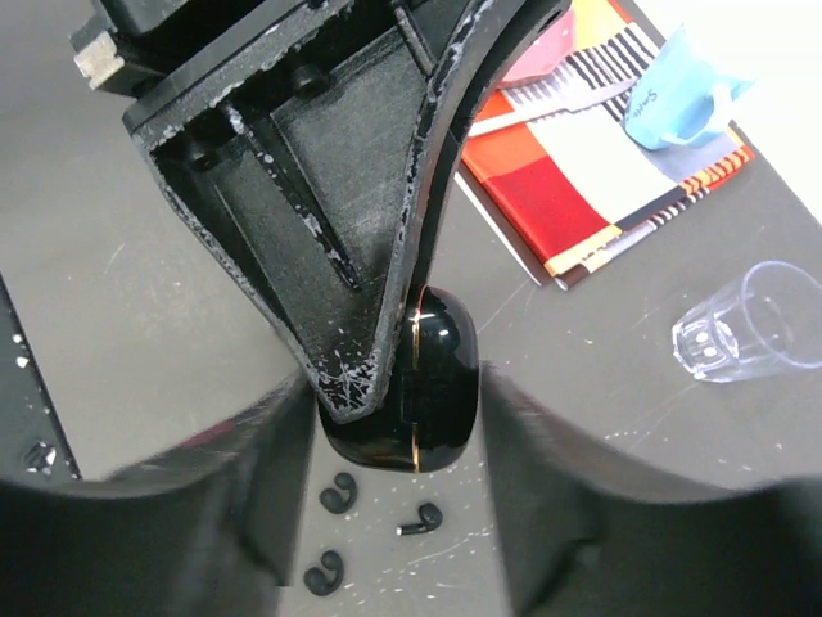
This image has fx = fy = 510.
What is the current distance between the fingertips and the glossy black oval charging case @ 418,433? 21 millimeters
